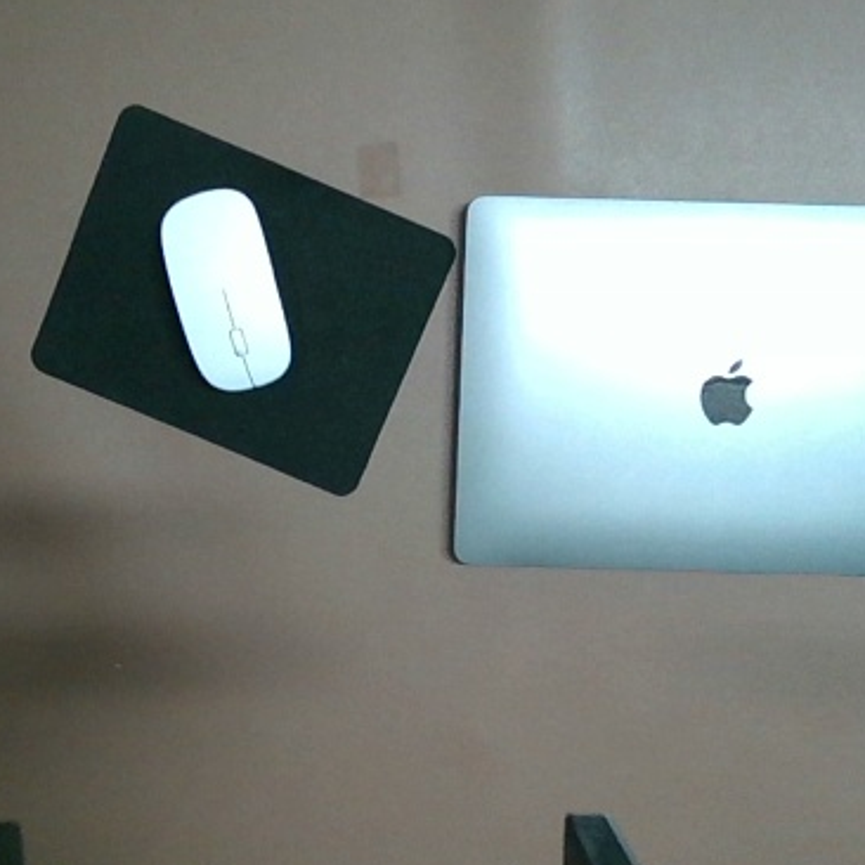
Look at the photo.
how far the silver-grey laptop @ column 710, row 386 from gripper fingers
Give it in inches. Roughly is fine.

17 inches

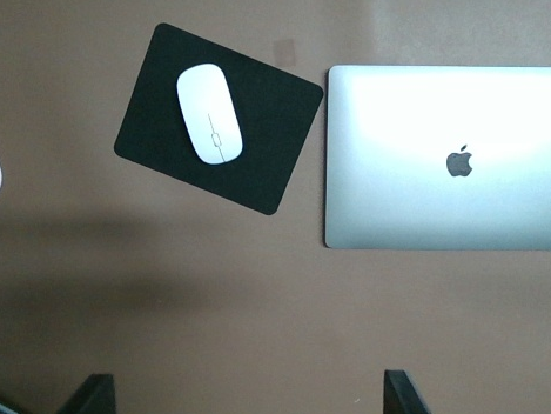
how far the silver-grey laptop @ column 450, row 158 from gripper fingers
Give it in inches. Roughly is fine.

17 inches

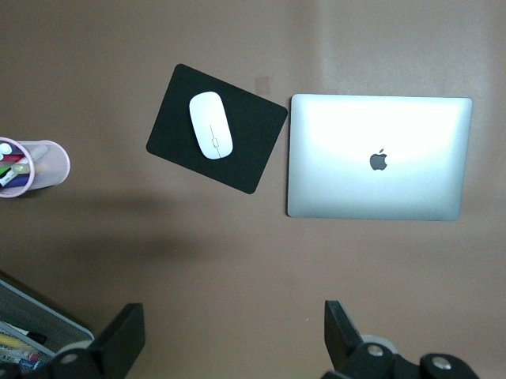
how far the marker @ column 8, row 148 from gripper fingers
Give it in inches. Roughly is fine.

18 inches

